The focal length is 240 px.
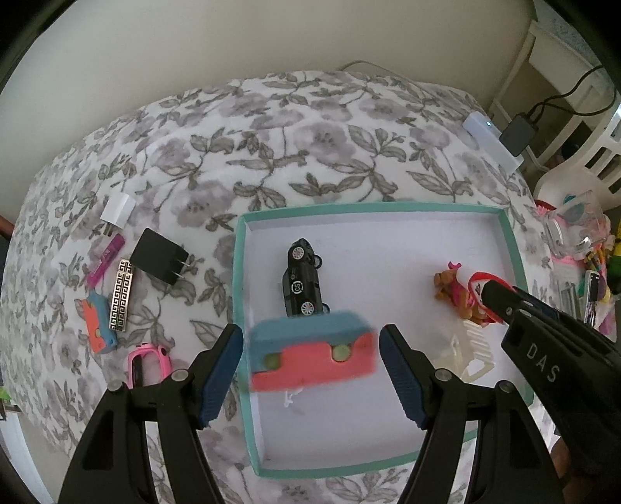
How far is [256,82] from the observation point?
0.32m

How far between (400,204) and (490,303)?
0.12 meters

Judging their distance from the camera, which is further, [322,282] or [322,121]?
[322,121]

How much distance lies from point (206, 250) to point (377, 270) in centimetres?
17.1

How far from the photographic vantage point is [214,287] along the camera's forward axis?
21.8cm

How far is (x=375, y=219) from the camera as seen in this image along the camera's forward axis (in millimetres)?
228

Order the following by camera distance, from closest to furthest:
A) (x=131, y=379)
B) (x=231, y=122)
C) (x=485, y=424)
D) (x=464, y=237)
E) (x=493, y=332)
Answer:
(x=485, y=424)
(x=131, y=379)
(x=493, y=332)
(x=464, y=237)
(x=231, y=122)

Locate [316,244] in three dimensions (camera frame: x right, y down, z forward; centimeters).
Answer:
(0.6, -2.1, 22.5)

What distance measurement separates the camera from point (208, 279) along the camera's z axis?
22.0 cm

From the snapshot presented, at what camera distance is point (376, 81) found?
1.037ft

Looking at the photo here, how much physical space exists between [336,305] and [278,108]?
285 mm

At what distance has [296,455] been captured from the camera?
0.17 m

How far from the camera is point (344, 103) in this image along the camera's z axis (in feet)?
0.96

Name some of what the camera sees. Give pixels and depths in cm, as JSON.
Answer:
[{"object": "tray", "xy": [509, 248], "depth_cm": 20.6}, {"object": "blue-and-red block", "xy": [313, 354], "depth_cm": 10.9}]

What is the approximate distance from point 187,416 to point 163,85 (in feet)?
1.83

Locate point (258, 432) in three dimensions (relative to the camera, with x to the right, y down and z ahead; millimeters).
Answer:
(-44, 145, 168)

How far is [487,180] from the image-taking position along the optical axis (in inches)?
10.07

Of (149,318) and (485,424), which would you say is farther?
(149,318)
